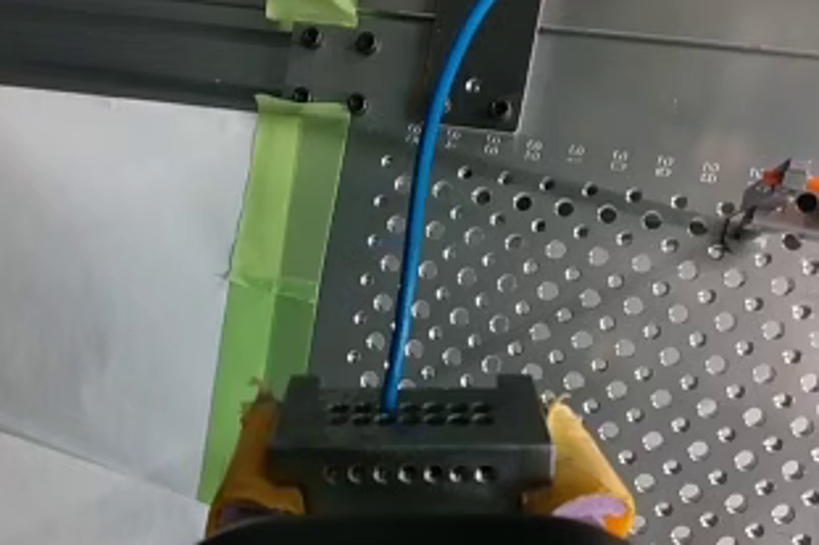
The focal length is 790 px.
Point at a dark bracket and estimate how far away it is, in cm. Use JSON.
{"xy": [443, 456], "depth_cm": 11.5}
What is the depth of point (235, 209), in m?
0.42
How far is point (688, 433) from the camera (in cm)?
36.7
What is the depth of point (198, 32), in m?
0.43
